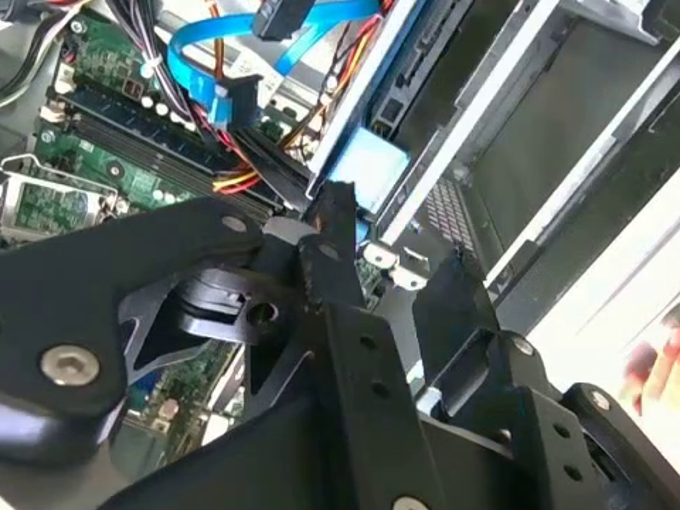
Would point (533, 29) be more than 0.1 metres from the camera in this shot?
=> Yes
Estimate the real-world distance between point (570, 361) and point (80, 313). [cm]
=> 43.6 centimetres
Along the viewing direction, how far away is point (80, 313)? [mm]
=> 73 millimetres
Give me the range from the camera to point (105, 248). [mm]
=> 87 millimetres
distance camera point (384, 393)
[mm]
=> 80 millimetres
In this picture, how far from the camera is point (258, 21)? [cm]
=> 16.3 centimetres
